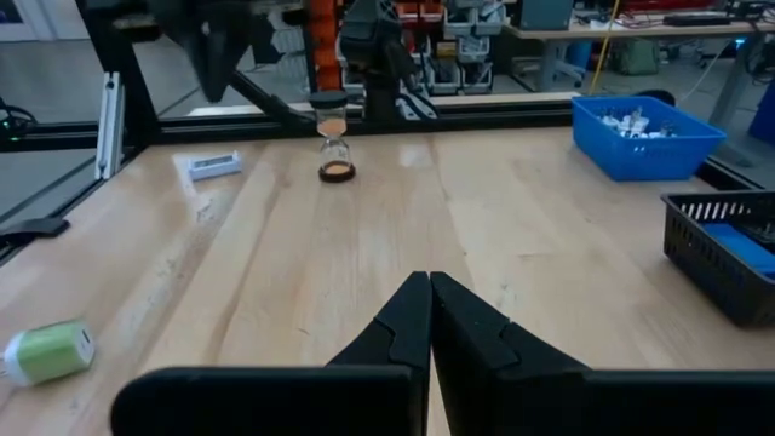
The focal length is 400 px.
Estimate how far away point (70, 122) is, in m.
0.616
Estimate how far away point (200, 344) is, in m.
0.277
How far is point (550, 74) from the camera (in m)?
2.582
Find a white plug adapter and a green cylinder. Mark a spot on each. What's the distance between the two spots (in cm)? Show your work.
White plug adapter: pixel (214, 164), depth ≈ 51.1 cm
Green cylinder: pixel (49, 351), depth ≈ 24.3 cm
Offset in the image plane ≈ 15.6 cm
Depth offset = 51.1 - 24.3 = 26.8 cm
Straight-line distance = √(offset in the image plane² + depth offset²) = √(15.6² + 26.8²) = 31.0 cm
